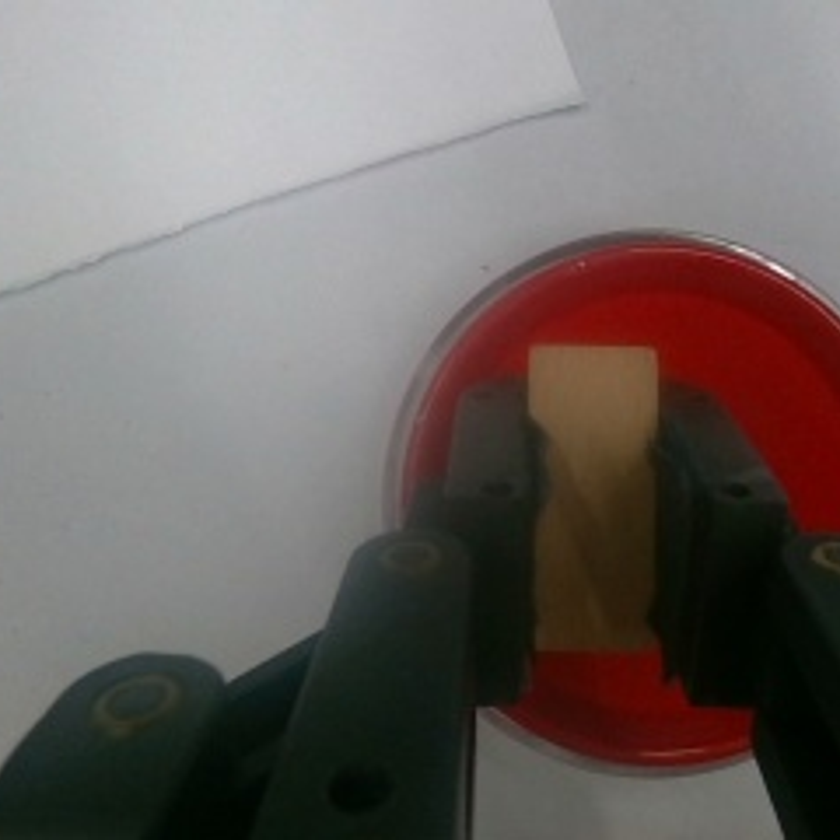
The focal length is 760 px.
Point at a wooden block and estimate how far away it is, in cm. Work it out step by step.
Pixel: (589, 383)
Edge pixels: (593, 348), (593, 649)
Span in the image = 649 − 348 = 301 px
Real span ≈ 3.7 cm
Depth = focal length × real span / span in the image = 760 × 3.7 / 301 = 9.3 cm
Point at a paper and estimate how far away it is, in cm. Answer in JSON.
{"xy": [19, 134], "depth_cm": 11.8}
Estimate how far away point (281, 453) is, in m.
0.120
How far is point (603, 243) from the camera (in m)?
0.111
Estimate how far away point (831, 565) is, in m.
0.071
